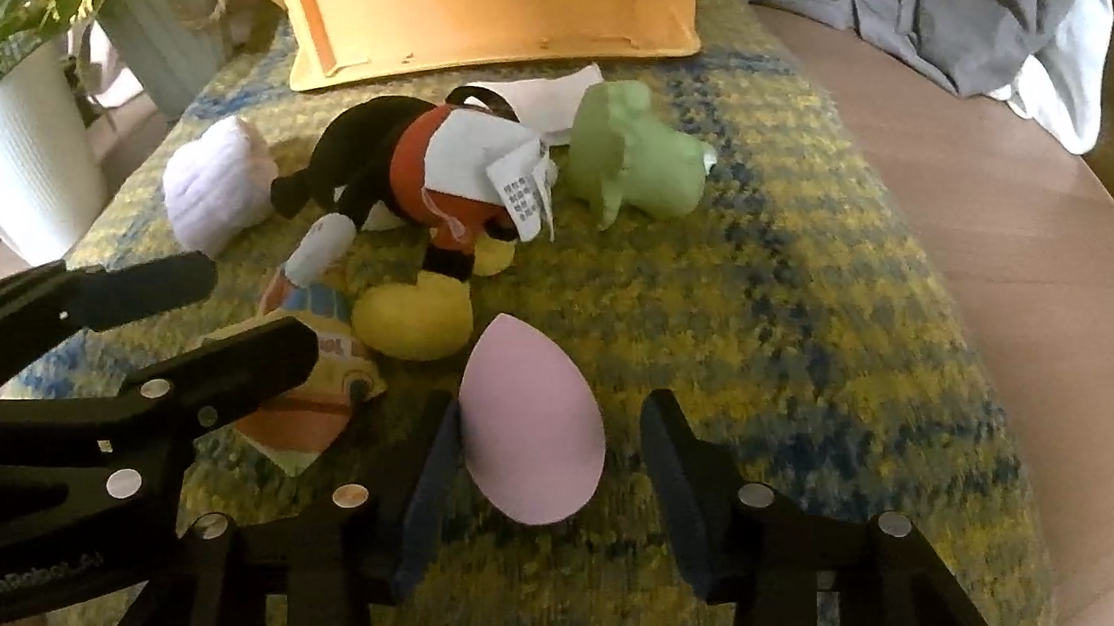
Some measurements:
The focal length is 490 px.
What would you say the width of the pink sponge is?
approximately 3.1 centimeters
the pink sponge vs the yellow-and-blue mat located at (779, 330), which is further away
the yellow-and-blue mat
